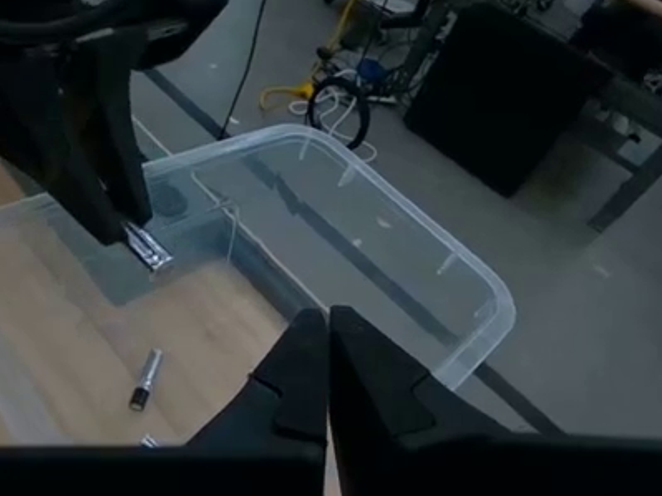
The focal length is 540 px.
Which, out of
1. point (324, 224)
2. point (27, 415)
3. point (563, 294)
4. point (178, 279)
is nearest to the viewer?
point (27, 415)

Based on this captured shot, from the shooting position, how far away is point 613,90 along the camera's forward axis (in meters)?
2.17

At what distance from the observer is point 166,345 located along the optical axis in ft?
1.26

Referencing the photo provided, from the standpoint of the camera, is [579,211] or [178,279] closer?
[178,279]

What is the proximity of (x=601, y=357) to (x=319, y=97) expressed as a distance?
1.40 meters

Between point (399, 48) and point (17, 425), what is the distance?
2.90 m

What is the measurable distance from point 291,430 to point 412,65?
2734mm

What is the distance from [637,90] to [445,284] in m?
2.17

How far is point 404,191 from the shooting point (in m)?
2.15

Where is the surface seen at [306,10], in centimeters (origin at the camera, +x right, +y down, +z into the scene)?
(-14.5, -133.8, 301.3)

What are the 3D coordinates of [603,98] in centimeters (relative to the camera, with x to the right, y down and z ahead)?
(103.4, -57.5, 219.3)

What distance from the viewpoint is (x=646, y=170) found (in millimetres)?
2287

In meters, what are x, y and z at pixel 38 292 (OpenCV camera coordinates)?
(-0.213, 0.033, 0.370)

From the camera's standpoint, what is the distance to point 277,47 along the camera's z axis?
2.60m

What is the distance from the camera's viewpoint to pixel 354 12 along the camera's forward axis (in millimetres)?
2576

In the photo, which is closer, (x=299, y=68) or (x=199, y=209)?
(x=199, y=209)

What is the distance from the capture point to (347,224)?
0.37m

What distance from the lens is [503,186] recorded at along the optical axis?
232.2cm

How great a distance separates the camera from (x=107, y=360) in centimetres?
35.7

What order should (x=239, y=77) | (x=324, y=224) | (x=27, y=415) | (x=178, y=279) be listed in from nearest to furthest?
(x=27, y=415) → (x=324, y=224) → (x=178, y=279) → (x=239, y=77)

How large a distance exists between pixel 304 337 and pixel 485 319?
0.23 metres

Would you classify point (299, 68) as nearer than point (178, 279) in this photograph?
No

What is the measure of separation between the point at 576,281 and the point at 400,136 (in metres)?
0.90
